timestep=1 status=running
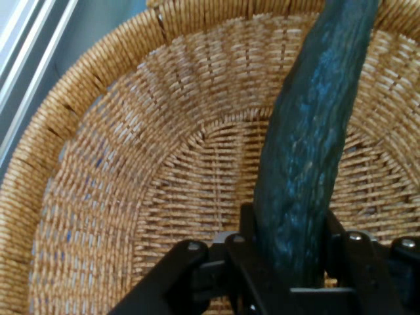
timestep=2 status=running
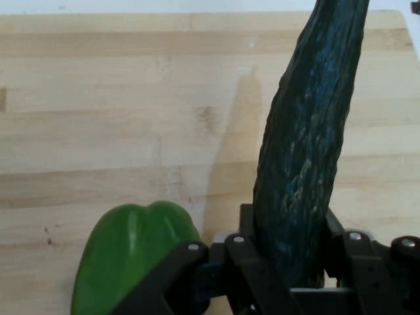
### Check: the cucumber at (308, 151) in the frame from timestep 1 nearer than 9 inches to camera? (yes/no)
Yes.

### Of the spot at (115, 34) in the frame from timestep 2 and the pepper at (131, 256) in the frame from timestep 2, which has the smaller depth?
The pepper at (131, 256) in the frame from timestep 2.

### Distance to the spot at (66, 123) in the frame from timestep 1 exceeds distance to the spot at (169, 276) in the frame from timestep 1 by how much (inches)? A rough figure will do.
4 inches.

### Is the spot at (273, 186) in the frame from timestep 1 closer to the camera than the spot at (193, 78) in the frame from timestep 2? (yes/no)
Yes.

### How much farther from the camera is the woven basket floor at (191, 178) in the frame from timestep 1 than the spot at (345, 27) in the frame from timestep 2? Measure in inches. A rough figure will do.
4 inches.

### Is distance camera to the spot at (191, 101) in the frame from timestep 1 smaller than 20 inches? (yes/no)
Yes.

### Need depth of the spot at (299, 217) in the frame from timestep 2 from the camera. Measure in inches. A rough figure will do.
6 inches.

